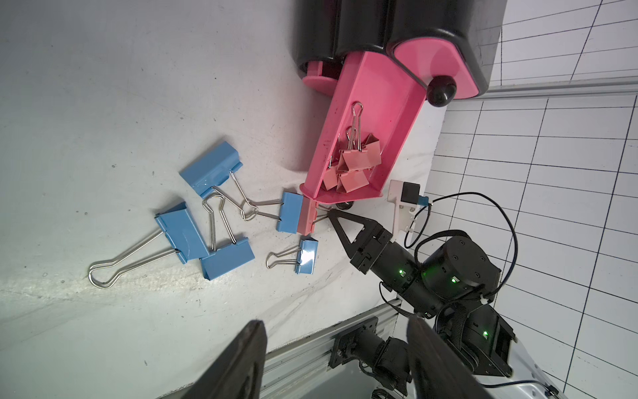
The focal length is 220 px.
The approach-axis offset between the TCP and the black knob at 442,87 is 7.9 inches.
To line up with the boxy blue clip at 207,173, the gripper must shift left.
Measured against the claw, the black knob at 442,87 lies right.
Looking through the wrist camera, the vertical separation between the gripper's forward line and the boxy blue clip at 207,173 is 0.5 inches up.
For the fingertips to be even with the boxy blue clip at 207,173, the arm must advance 5.4 inches.
